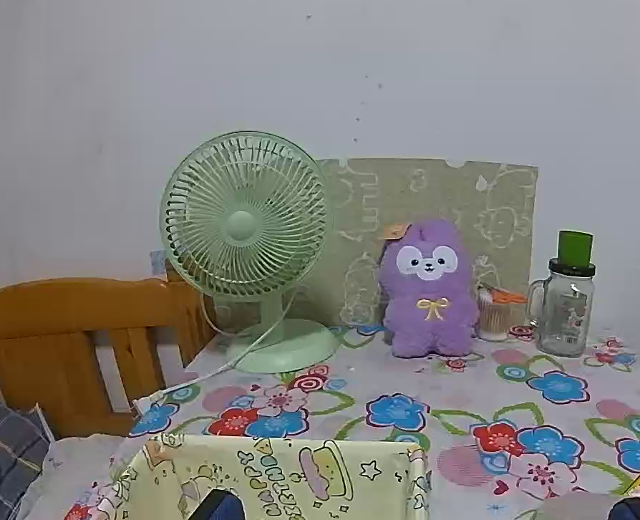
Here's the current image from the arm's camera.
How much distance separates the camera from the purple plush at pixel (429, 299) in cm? 61.2 cm.
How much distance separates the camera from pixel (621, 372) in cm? 50.9 cm.
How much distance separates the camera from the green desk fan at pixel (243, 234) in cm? 52.2 cm.
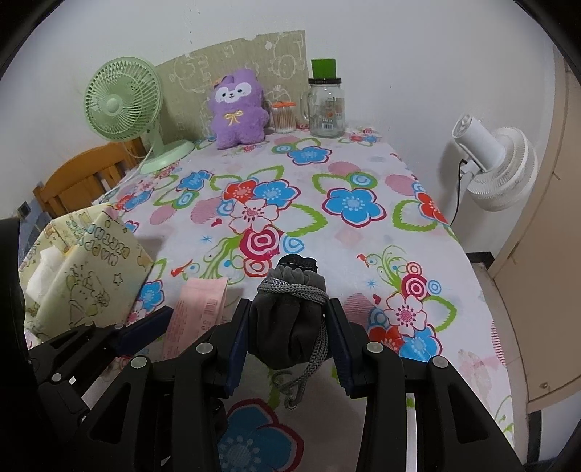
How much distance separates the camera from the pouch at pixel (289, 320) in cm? 10.6 cm.
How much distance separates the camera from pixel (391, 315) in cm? 16.9 cm.
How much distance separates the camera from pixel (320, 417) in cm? 12.1 cm.
